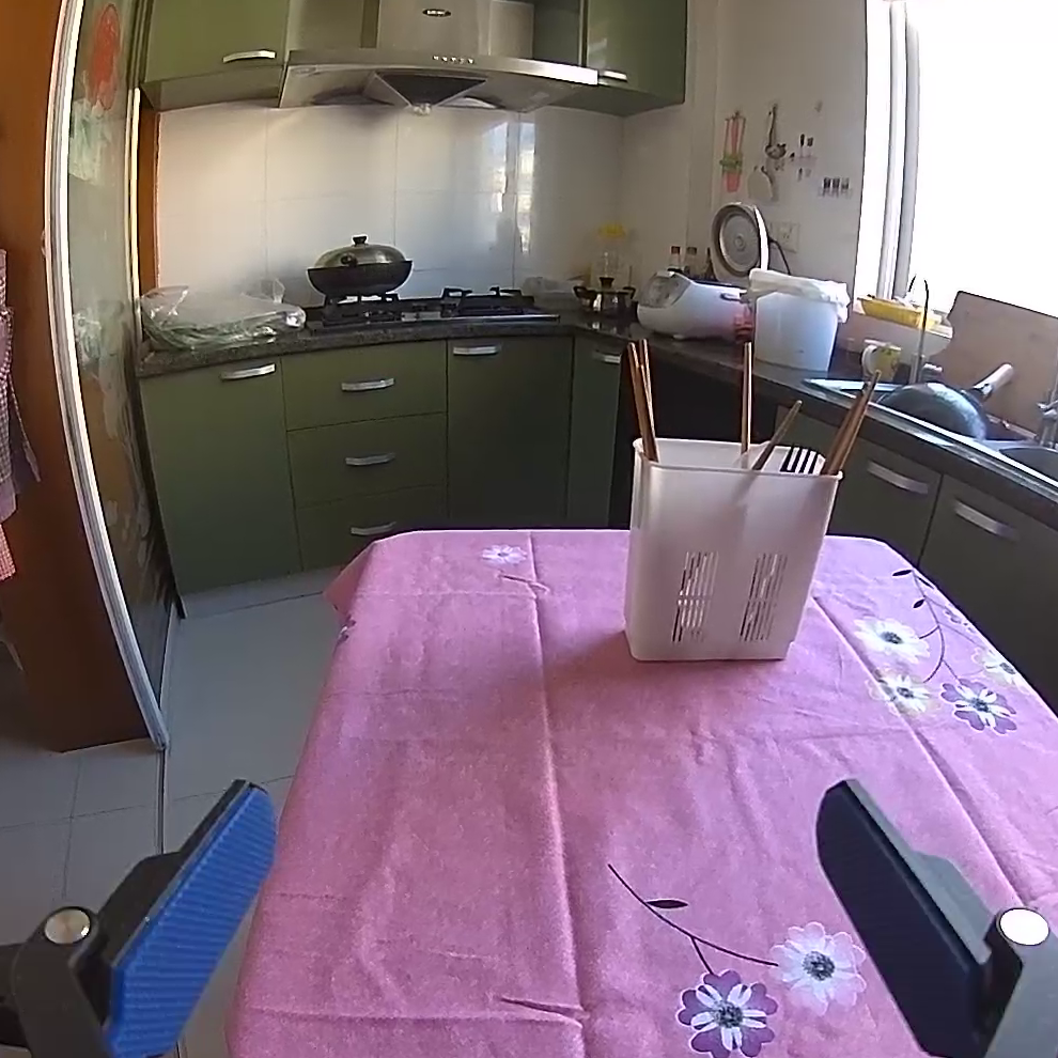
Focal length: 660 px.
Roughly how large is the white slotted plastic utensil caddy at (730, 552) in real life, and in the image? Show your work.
True size ≈ 16.3 cm
Edges: (724, 658), (738, 445)
Size in the image = √((738 − 724)² + (658 − 445)²) = 213 px
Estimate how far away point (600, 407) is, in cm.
184.0
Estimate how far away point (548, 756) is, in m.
0.407
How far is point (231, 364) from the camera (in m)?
1.524
